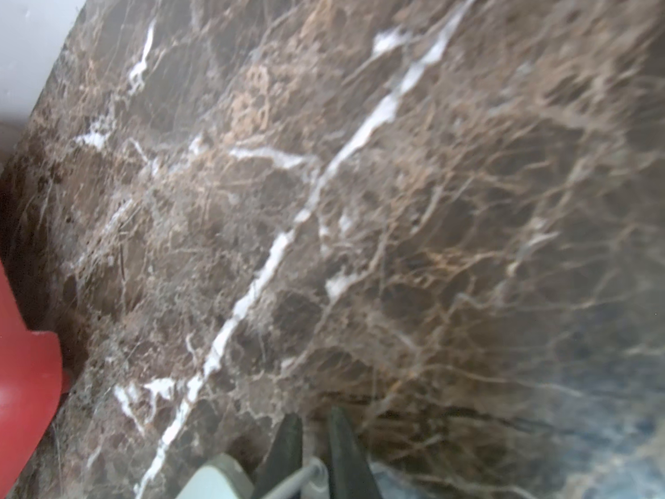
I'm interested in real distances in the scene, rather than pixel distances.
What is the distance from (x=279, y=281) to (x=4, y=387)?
12.8 cm

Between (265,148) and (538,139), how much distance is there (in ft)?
0.272

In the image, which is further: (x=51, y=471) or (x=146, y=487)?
(x=51, y=471)

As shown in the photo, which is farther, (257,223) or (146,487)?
(146,487)

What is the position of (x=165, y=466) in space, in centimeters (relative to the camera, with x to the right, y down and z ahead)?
(-7.5, 9.0, 12.7)

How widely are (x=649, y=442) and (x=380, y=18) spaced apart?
0.122 metres

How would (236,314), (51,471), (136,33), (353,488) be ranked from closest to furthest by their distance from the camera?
1. (353,488)
2. (236,314)
3. (136,33)
4. (51,471)

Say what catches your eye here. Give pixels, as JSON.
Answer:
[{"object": "charger cable", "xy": [282, 491]}]

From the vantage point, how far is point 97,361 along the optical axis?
14.7 centimetres

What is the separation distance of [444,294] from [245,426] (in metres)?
0.086

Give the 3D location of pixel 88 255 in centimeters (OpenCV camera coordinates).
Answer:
(-13.0, 0.3, 15.1)

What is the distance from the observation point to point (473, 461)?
0.083m

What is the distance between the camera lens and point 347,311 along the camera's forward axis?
0.097 metres

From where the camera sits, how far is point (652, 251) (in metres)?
0.071

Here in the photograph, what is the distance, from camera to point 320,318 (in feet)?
0.330

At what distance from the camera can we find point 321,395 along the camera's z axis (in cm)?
10.0

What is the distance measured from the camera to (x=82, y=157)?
0.155m

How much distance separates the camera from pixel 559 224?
7.7 cm
